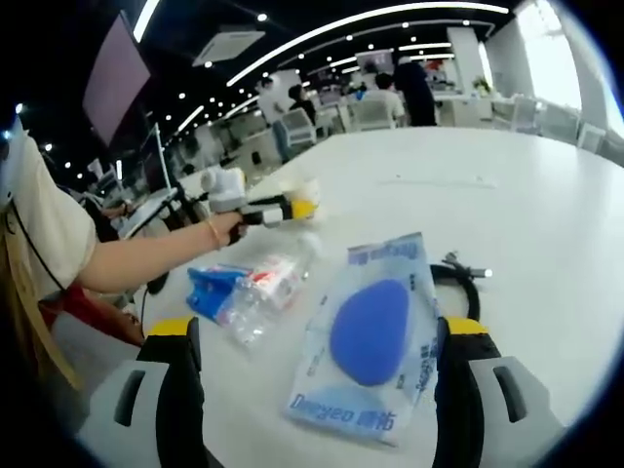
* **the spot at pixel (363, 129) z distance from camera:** 2.36 m.
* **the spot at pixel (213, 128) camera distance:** 4.22 m.
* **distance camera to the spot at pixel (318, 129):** 2.70 m.
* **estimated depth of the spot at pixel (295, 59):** 3.68 m.
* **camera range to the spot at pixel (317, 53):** 3.59 m.
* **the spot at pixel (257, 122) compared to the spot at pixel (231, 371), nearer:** The spot at pixel (231, 371).
